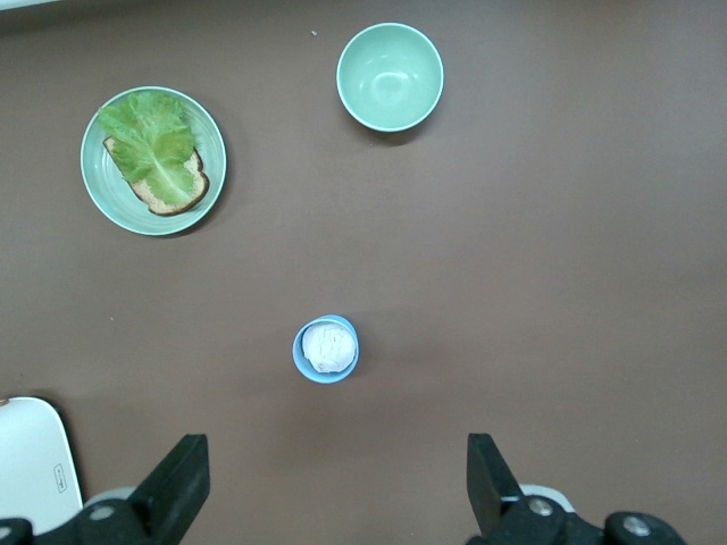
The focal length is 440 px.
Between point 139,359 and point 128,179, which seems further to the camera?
point 139,359

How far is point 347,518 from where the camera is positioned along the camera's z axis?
0.644m

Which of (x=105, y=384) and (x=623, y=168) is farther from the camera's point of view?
(x=105, y=384)

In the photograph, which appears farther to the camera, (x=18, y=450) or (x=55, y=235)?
(x=55, y=235)

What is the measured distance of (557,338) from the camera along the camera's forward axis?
0.619 meters

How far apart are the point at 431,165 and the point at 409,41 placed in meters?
0.159

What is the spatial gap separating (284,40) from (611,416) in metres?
0.699

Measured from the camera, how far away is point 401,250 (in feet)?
2.020

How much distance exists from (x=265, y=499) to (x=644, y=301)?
0.615m

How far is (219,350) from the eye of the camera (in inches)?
24.87

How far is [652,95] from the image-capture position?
59.3cm

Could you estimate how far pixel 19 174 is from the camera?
0.620m

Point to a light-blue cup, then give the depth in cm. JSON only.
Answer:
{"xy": [326, 349], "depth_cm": 55.5}

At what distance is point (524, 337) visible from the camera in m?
0.620

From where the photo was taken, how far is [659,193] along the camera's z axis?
602mm

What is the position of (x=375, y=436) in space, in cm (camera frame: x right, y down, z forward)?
(1.2, 23.0, 63.5)

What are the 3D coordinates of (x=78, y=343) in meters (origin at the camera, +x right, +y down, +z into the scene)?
(-0.420, 0.096, 0.636)

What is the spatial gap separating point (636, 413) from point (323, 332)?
1.521 ft
